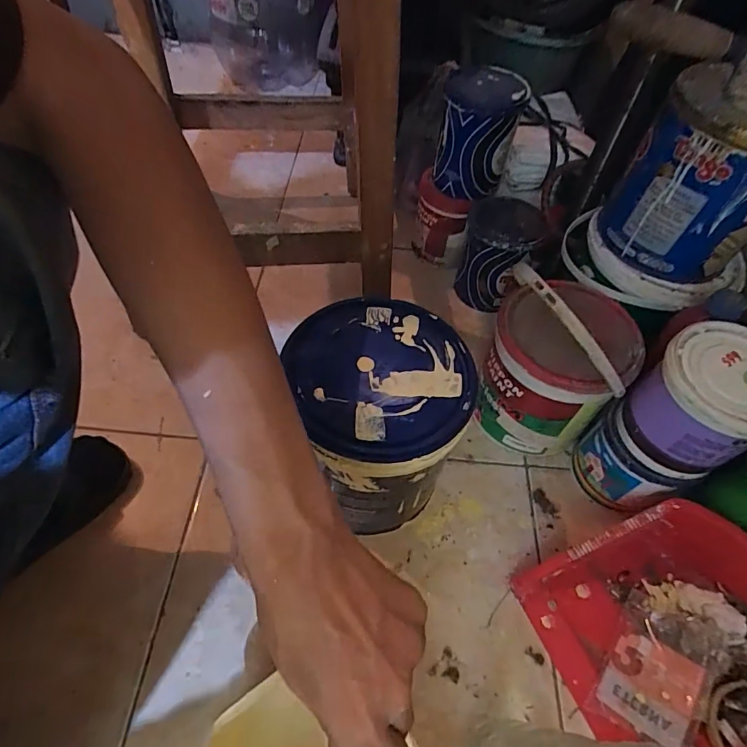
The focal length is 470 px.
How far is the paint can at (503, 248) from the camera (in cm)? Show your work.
Endpoints: (523, 200), (459, 299)
True size: about 18.1 cm
Size in the image = sqrt((523 - 459)^2 + (299 - 200)^2) = 118 px
Depth = focal length * true size / size in the image = 470 * 18.1 / 118 = 72.1 cm
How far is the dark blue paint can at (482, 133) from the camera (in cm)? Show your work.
Endpoints: (496, 66), (448, 196)
True size: about 19.4 cm
Size in the image = sqrt((496 - 448)^2 + (196 - 66)^2) = 139 px
Depth = focal length * true size / size in the image = 470 * 19.4 / 139 = 65.6 cm
